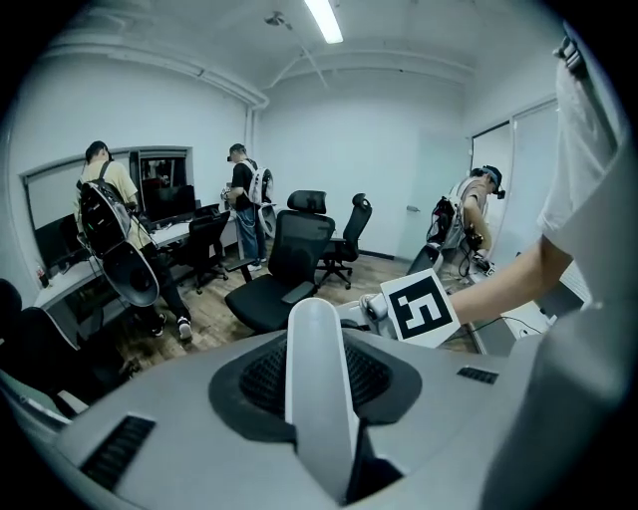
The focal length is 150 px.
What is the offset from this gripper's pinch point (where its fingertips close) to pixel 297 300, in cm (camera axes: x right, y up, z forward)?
(-10.8, -17.0, 63.8)

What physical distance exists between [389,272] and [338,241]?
1.28m

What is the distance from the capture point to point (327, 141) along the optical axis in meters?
2.21

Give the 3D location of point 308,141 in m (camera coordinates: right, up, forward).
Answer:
(-0.153, 2.050, 2.294)

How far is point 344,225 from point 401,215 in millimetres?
1021

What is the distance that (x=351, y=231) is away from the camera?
5.981 ft

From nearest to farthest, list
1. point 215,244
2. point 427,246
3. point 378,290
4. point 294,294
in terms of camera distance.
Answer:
point 294,294, point 427,246, point 215,244, point 378,290

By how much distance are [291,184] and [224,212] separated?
1674mm

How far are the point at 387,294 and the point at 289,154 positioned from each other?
121.89 inches

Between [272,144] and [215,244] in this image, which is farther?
[272,144]

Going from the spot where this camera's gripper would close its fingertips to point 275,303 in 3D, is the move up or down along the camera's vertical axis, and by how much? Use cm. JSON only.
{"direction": "down", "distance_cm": 25.5}

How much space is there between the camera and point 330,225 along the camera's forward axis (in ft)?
3.43

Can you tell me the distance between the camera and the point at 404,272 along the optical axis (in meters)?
2.34

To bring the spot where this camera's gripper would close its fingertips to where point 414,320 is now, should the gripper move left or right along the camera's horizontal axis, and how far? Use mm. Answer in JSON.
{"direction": "right", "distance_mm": 89}

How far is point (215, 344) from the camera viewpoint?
1021 mm

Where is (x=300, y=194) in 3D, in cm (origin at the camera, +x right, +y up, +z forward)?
(-13.2, 49.6, 114.3)

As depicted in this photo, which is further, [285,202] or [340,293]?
[285,202]

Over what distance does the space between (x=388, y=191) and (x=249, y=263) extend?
2.34 meters

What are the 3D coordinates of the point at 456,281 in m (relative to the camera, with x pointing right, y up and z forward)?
(1.109, -0.197, 0.943)

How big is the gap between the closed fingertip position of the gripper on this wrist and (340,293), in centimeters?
176.1

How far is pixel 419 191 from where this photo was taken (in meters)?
2.05

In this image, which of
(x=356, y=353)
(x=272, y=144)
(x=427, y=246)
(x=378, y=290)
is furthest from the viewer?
(x=272, y=144)

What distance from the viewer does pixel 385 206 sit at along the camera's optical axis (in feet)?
7.74

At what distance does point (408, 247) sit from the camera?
8.036 feet

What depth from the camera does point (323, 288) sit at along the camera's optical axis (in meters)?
1.87

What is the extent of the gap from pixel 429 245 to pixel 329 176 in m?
2.02
